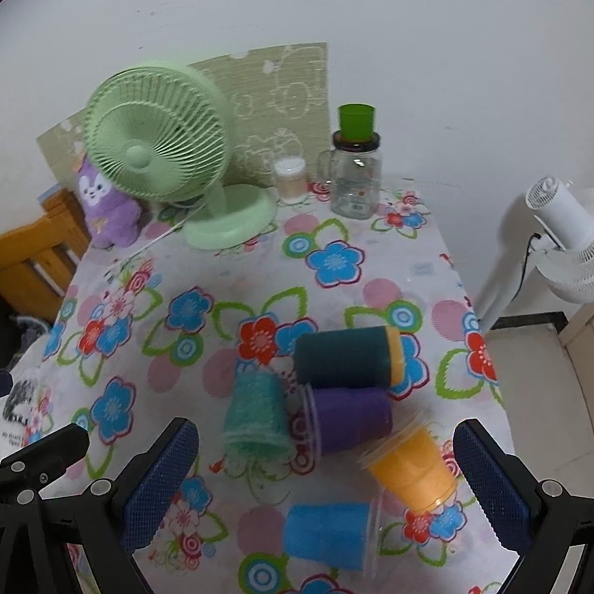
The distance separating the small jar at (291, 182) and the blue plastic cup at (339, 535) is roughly 19.9 inches.
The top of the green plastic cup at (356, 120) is 7.4 inches above the work surface.
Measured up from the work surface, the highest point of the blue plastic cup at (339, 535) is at 2.7 inches.
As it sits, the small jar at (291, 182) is 2.9 inches tall.
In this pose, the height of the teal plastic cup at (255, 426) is 2.8 inches.
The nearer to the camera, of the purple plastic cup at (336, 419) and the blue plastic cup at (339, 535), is the blue plastic cup.
